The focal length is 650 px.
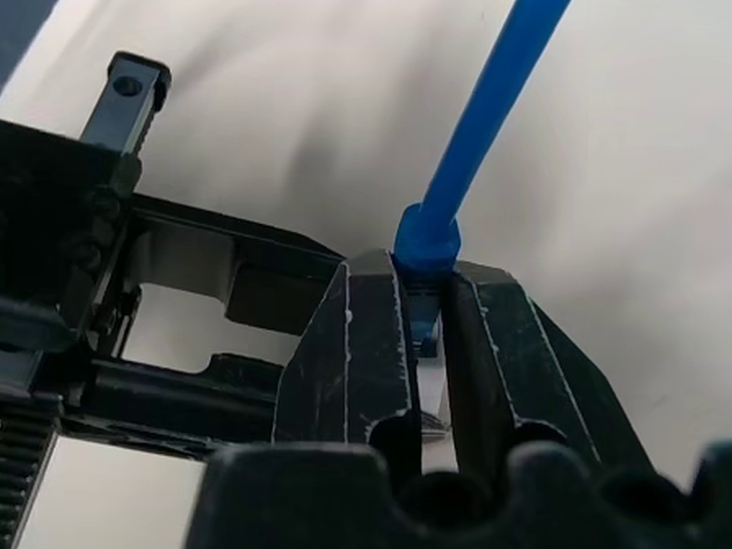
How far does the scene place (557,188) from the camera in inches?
5.69

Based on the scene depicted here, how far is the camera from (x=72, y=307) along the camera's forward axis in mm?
95

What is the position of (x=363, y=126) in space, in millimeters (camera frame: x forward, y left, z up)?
(173, 1, 40)

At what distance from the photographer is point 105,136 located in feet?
0.400

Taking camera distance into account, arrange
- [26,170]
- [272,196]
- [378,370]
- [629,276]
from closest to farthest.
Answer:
1. [378,370]
2. [26,170]
3. [629,276]
4. [272,196]

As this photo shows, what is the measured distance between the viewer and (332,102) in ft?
0.588

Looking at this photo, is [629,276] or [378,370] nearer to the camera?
[378,370]

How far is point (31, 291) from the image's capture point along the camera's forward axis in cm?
9.2

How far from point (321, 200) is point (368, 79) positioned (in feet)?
0.123

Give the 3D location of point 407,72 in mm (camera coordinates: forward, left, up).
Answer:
(173, -11, 54)

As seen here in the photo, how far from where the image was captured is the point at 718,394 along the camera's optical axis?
11.9cm

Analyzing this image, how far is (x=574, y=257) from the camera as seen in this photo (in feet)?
0.448

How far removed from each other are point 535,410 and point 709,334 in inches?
2.98

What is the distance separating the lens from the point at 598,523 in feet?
0.164

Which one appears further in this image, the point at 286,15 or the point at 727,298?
the point at 286,15

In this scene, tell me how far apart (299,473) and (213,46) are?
0.581ft

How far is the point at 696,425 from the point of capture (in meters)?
0.119

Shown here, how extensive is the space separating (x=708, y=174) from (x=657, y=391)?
4.8cm

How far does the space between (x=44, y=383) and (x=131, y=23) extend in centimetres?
15.8

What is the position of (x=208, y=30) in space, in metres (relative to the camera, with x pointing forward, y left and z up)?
(0.205, 0.050, 0.078)

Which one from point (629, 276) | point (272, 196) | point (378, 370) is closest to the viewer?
point (378, 370)

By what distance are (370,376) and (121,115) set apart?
0.083 meters
